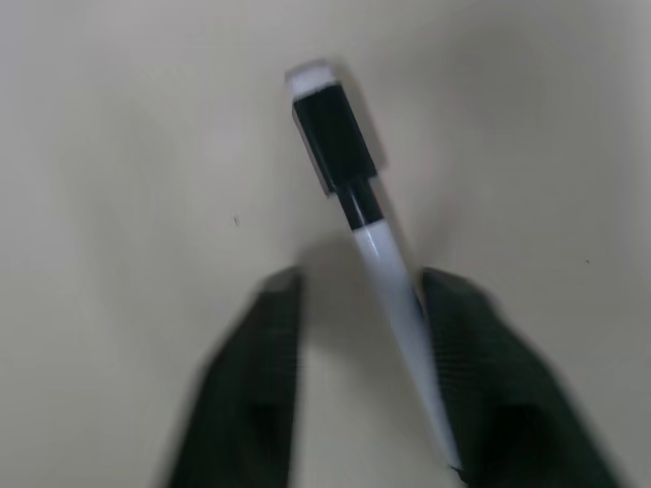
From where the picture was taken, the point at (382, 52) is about 10.0 centimeters away.
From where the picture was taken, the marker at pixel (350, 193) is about 9.8 centimeters away.
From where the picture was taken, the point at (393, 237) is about 10.1 centimeters away.
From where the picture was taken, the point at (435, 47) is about 10.0 centimeters away.
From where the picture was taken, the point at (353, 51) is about 9.9 centimeters away.
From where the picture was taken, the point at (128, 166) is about 9.9 centimeters away.
